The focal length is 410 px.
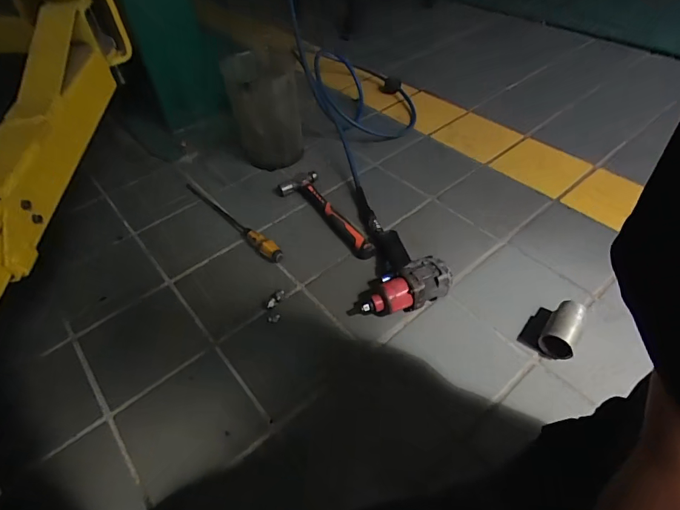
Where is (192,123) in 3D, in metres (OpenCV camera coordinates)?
(-0.451, -0.403, 1.248)

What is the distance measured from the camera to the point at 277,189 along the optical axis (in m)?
1.068

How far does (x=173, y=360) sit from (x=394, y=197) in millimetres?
614

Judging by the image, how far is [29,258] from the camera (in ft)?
2.067

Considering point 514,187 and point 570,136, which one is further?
point 570,136

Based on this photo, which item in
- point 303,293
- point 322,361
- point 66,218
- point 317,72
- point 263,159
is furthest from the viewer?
point 317,72

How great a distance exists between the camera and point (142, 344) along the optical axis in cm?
78.2

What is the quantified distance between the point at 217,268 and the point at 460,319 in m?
0.522

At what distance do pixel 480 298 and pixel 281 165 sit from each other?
27.08 inches

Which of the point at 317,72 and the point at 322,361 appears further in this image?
the point at 317,72

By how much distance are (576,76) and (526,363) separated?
111.5 centimetres

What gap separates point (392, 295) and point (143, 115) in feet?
3.128

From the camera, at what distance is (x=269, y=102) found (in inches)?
41.98

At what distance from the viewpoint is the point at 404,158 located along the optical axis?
115.2 centimetres

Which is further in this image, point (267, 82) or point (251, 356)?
point (267, 82)

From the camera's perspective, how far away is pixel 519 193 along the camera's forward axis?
103.2cm

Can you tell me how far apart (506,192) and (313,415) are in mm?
723

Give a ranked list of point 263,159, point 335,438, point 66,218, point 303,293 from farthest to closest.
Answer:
point 263,159 > point 66,218 > point 303,293 > point 335,438

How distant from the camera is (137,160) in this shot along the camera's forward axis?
3.967ft

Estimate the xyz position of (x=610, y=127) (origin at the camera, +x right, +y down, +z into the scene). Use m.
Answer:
(0.844, -0.399, 1.278)

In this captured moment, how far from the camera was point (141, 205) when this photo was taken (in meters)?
1.081

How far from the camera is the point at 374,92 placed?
1.391m

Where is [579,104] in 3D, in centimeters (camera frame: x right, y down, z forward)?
(74.4, -46.8, 127.0)
